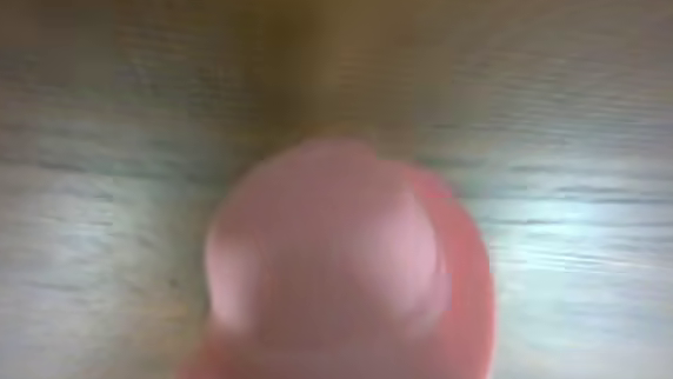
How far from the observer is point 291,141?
12.0cm

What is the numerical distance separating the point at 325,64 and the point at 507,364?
0.518 ft

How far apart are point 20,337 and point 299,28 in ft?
0.562

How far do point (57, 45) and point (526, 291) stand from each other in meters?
0.180

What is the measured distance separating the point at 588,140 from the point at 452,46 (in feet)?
0.186

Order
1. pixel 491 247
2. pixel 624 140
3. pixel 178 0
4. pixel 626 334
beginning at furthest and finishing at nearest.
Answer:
pixel 626 334, pixel 491 247, pixel 624 140, pixel 178 0

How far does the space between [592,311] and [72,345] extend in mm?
222

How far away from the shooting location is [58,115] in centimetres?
11.4

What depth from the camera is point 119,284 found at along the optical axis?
5.80 inches

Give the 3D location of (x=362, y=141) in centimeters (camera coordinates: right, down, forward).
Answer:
(0.8, -1.5, 12.0)

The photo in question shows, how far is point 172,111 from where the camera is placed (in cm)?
11.4

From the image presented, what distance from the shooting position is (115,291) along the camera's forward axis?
0.490 feet

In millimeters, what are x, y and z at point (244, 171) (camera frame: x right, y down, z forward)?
(-30, -6, 125)

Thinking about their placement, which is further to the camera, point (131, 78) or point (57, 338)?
point (57, 338)

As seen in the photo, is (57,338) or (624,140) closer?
(624,140)

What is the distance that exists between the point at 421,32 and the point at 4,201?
14.5 centimetres

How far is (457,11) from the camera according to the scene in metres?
0.102

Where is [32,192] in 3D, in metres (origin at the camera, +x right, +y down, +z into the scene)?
(-0.101, 0.001, 0.127)

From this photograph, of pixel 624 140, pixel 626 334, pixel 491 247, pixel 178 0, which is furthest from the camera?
pixel 626 334

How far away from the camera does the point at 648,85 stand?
0.369 feet

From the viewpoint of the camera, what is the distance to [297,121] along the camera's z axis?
0.382 ft

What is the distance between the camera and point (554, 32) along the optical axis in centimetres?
10.5

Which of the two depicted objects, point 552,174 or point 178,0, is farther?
point 552,174
